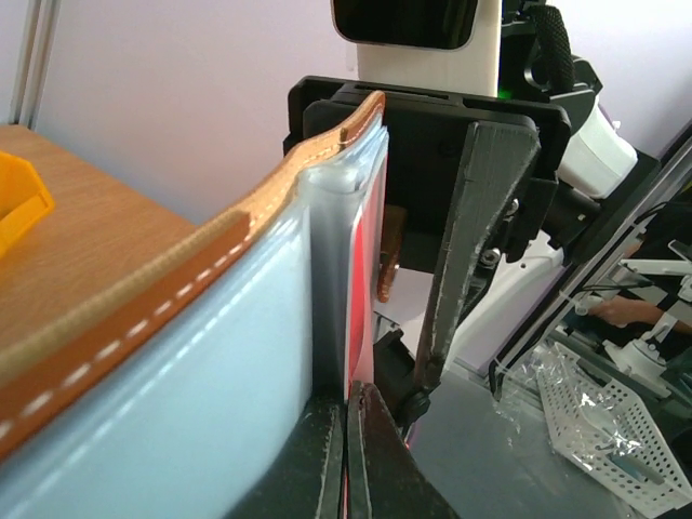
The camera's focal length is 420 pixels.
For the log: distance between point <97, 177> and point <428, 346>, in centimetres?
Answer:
78.5 cm
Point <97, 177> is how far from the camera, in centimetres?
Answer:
73.1 cm
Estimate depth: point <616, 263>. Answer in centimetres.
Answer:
67.6 cm
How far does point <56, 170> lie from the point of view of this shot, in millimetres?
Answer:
692 mm
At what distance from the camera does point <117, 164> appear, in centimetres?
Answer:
78.0 cm
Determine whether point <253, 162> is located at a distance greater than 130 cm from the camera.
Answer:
no
